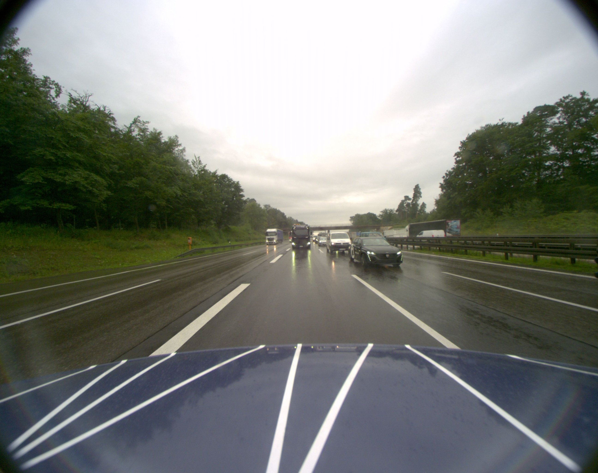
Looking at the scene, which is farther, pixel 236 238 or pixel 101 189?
pixel 236 238

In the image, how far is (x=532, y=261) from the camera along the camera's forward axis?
33.6ft

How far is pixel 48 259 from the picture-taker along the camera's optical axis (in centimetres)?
1188

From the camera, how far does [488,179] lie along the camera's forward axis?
155 feet

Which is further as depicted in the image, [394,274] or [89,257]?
[89,257]

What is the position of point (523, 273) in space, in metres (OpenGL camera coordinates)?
(8.60, -1.33, -8.08)

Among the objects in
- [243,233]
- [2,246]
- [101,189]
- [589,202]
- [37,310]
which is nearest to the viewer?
[37,310]

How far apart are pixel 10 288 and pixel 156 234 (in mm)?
15443

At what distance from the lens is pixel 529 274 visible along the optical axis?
7.78 meters

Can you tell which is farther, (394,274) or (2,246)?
(2,246)

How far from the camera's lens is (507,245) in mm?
10952

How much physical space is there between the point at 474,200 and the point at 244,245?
58.6 meters

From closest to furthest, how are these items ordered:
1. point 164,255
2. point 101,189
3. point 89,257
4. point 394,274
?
point 394,274 → point 89,257 → point 101,189 → point 164,255

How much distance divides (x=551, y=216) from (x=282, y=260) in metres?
44.0

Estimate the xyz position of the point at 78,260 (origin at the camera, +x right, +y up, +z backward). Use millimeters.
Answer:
(-13863, -1333, -13130)

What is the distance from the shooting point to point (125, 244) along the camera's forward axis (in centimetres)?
1833

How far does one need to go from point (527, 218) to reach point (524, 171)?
14415 millimetres

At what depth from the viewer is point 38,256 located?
463 inches

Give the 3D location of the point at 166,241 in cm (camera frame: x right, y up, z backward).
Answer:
(-1592, -33, -2494)

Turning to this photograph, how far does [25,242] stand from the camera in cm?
1180

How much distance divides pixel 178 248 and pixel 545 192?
64.5 m

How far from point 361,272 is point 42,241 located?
18.4 m

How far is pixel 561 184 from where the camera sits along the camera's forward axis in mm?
36353
